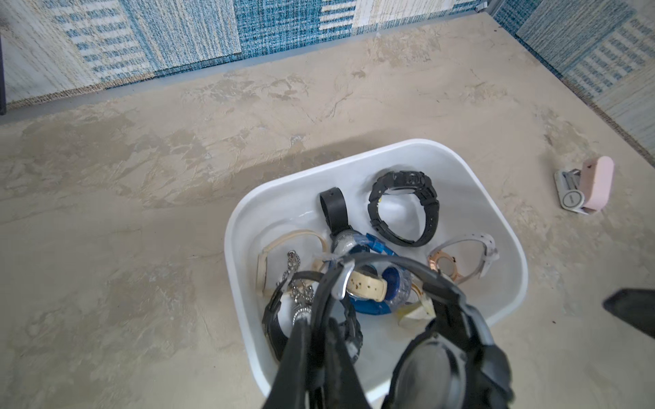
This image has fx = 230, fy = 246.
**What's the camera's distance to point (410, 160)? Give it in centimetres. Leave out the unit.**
25.2

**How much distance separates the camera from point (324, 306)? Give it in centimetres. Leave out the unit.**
8.4

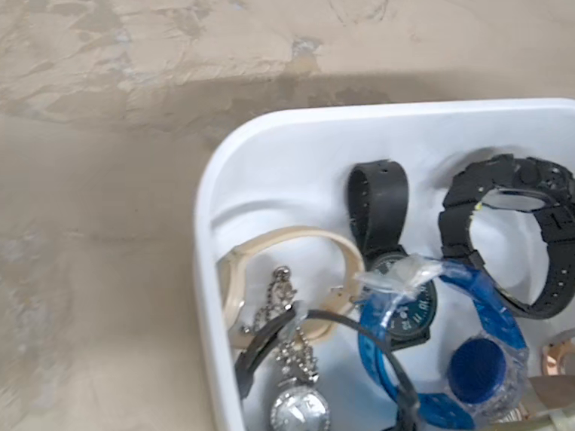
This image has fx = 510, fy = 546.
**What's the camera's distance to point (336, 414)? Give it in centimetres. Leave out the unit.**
24.0

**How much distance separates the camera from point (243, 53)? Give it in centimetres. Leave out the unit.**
29.7

